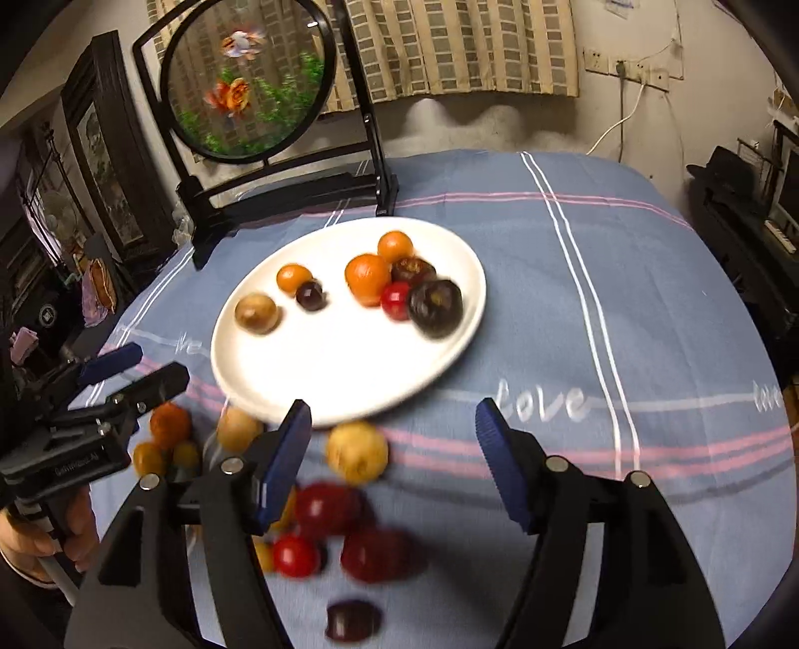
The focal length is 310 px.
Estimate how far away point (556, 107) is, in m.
0.690
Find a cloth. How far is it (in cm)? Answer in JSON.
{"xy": [617, 345], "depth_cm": 19.4}
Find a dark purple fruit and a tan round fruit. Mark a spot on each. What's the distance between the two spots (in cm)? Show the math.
Dark purple fruit: pixel (434, 303), depth ≈ 22.5 cm
Tan round fruit: pixel (356, 452), depth ≈ 16.9 cm
Offset across the image ≈ 10.4 cm
Depth offset = 22.5 − 16.9 = 5.6 cm
Straight-line distance = √(offset across the image² + depth offset²) = √(10.4² + 5.6²) = 11.8 cm
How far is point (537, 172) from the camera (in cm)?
38.7
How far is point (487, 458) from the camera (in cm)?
10.0
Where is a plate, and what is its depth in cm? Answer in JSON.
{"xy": [345, 359], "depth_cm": 25.0}
